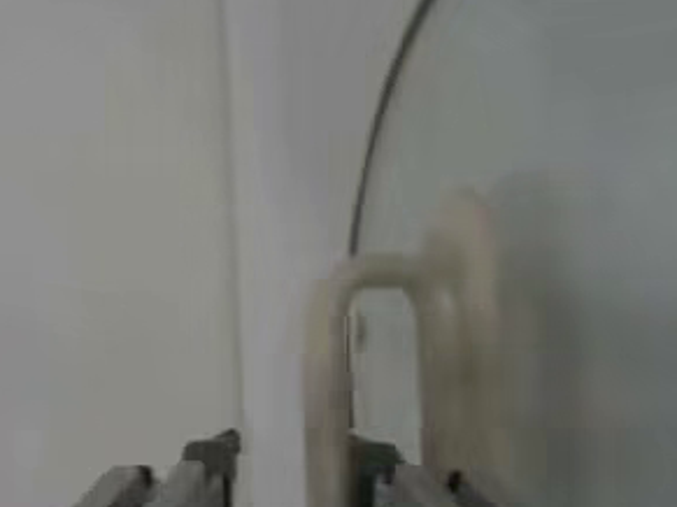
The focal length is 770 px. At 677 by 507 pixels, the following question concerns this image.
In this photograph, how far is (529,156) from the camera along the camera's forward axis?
0.239 m

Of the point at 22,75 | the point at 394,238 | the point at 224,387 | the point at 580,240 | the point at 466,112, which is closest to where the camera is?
the point at 580,240

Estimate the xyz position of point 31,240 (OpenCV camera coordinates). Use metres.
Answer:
(-0.217, -0.009, 0.520)

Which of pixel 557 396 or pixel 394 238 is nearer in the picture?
pixel 557 396

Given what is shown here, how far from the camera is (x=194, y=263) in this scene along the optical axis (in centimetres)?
55.7

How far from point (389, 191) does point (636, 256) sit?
0.138 m

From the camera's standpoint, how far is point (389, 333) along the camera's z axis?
33.5 centimetres

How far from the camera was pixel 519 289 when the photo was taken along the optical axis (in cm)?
24.8

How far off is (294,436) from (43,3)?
1.117 feet

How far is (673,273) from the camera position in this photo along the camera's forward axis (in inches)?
7.57

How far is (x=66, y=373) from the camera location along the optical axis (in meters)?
0.531

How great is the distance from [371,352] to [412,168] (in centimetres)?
9.3

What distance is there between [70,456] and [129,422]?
48 mm

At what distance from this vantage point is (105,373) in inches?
21.24

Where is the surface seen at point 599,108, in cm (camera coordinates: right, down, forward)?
(6.8, -3.8, 21.1)

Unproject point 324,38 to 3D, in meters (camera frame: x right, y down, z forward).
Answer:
(-0.008, -0.106, 0.381)

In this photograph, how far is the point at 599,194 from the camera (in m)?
0.213

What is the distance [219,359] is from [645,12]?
0.429m

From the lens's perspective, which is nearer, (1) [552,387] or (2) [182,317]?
(1) [552,387]

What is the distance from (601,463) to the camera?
0.218 meters

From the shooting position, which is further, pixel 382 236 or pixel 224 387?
pixel 224 387

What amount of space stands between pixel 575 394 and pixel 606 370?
0.016 metres

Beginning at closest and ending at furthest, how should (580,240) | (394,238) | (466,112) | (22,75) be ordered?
(580,240) → (466,112) → (394,238) → (22,75)
